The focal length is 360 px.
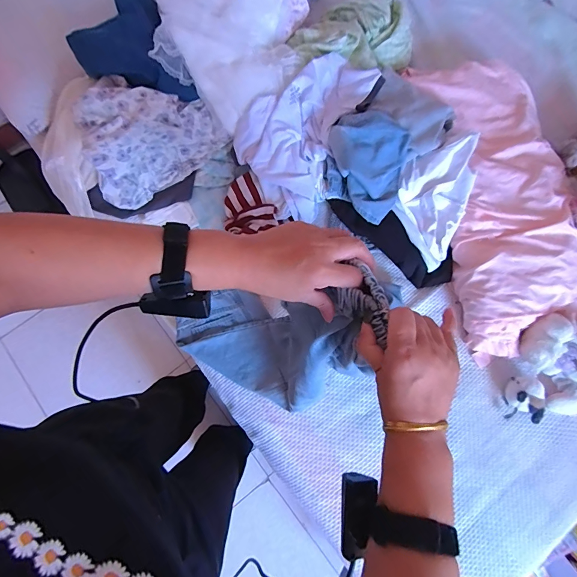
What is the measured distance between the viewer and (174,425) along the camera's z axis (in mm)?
949

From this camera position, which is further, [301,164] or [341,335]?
[301,164]

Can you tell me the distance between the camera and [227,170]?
103.0cm

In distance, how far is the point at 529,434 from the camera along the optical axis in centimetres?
87.2

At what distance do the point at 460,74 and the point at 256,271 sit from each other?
1.017m

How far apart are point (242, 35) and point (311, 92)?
24.7 centimetres

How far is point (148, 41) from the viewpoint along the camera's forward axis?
90.6 cm

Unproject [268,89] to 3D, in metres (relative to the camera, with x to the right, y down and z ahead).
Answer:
(-0.053, -0.536, 0.972)

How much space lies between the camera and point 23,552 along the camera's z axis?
0.605 feet

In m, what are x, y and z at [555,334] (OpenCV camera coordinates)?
(0.622, 0.107, 0.840)

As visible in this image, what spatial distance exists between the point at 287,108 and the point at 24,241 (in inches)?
33.68

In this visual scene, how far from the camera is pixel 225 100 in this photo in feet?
3.197

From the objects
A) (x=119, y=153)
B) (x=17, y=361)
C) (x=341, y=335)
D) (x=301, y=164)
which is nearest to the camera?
(x=341, y=335)

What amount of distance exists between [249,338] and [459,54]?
117.7cm

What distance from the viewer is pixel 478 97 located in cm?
100.5

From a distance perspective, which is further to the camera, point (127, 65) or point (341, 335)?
point (127, 65)

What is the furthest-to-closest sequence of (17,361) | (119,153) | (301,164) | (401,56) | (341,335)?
(17,361), (401,56), (301,164), (119,153), (341,335)

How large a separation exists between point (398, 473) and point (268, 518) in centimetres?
118.1

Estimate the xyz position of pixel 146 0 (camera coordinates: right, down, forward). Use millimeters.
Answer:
(-374, -758, 948)

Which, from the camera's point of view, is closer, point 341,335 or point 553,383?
point 341,335

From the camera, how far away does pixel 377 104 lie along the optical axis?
96.9 centimetres

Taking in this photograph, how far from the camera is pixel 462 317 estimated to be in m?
0.965

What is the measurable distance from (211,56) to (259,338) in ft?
2.438
